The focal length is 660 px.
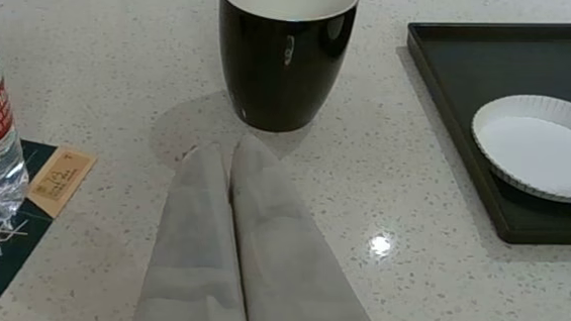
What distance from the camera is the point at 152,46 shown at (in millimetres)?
553

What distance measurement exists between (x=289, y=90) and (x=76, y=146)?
0.492 feet

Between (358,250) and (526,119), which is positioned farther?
(526,119)

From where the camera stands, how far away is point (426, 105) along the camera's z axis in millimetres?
527

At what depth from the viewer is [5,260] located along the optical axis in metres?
0.353

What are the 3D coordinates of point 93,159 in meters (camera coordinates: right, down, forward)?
(-0.130, -0.001, 0.431)

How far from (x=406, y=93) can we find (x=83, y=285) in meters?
0.301

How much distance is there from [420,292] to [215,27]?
12.28 inches

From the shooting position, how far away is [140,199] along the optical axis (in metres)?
0.408

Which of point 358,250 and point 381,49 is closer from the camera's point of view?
point 358,250

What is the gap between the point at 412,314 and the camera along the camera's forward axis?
370mm

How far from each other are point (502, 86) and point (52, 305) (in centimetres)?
38.4

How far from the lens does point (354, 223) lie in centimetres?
41.8

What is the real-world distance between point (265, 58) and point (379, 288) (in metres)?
0.158

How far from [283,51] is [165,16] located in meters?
0.212

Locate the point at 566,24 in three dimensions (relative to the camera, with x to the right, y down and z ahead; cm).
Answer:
(23.0, -11.3, 61.2)

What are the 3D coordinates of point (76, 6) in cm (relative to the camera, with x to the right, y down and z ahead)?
(-19.5, -14.4, 59.8)

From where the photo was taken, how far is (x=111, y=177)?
422mm

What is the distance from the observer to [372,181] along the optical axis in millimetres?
452

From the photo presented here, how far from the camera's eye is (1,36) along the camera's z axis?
21.36 inches

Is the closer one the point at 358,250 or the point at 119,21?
the point at 358,250
